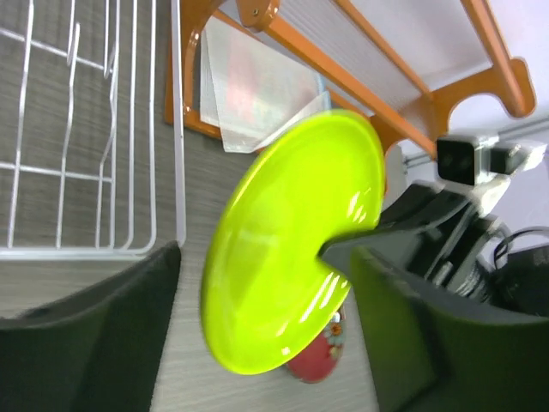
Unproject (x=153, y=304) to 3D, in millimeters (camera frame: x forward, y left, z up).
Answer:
(111, 40, -32)

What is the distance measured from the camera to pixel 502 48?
16.45 inches

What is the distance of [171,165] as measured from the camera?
37.8cm

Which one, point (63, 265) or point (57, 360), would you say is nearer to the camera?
point (57, 360)

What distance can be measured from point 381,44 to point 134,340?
0.538 metres

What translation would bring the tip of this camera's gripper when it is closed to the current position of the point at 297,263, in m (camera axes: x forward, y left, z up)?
(0.057, -0.017, -0.016)

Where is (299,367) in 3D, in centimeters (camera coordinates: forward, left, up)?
(43.7, -3.2, -20.8)

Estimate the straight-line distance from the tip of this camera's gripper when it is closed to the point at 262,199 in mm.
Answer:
27

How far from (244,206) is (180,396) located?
0.275 meters

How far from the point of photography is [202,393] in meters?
0.348

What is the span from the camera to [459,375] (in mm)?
65

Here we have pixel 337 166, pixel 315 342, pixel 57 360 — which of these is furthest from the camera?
pixel 315 342

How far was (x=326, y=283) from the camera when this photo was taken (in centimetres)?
22.6

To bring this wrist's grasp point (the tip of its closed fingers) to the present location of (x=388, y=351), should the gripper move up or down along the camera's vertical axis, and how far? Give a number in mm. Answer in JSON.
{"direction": "down", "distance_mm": 25}

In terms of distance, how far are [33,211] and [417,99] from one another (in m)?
0.620

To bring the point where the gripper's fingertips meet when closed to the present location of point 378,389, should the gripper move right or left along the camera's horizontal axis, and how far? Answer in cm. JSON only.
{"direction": "right", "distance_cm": 3.7}

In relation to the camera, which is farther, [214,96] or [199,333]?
[214,96]

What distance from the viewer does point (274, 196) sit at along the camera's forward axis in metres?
0.173

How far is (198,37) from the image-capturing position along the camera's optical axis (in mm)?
397

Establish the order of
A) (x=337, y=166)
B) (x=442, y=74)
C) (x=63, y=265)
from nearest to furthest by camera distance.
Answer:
(x=337, y=166), (x=63, y=265), (x=442, y=74)

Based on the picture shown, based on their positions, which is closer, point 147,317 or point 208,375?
point 147,317

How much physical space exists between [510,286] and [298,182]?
212 millimetres

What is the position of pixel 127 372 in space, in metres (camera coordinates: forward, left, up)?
(0.091, 0.040, -0.045)

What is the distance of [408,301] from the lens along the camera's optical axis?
8.6 cm

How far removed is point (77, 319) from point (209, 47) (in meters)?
0.406

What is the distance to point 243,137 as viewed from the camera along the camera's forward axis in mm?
418

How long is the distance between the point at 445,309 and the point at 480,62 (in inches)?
25.67
